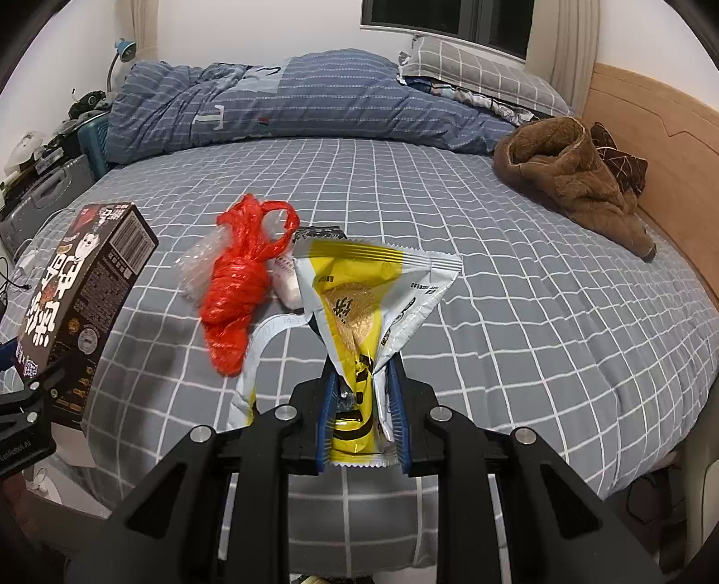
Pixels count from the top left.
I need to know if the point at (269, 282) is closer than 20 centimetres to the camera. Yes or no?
No.
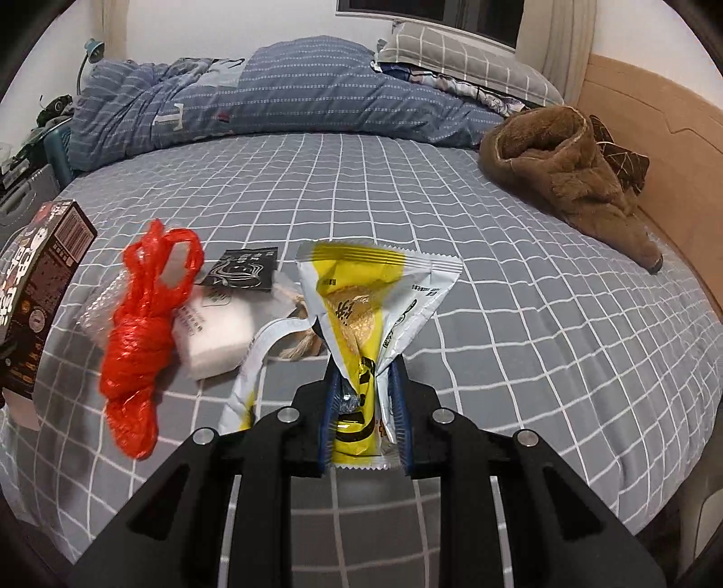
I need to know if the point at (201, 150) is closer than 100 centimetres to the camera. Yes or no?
Yes.
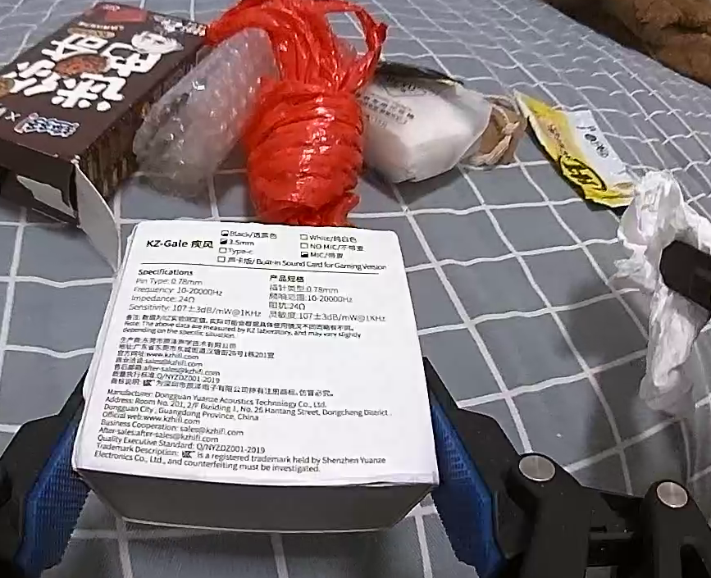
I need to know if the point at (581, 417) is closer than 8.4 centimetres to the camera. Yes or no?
No.
